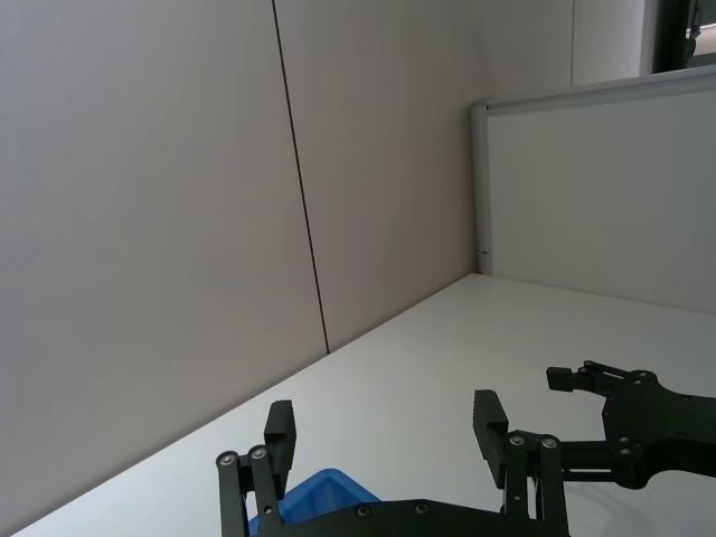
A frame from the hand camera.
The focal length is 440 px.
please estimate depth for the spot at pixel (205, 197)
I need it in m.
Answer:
0.524
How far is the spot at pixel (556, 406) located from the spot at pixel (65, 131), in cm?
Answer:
60.1
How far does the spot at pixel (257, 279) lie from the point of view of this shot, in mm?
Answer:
593
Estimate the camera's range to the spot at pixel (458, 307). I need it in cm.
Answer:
81.2
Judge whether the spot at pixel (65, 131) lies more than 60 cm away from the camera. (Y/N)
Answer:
N
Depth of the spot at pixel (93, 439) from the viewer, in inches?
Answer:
18.5
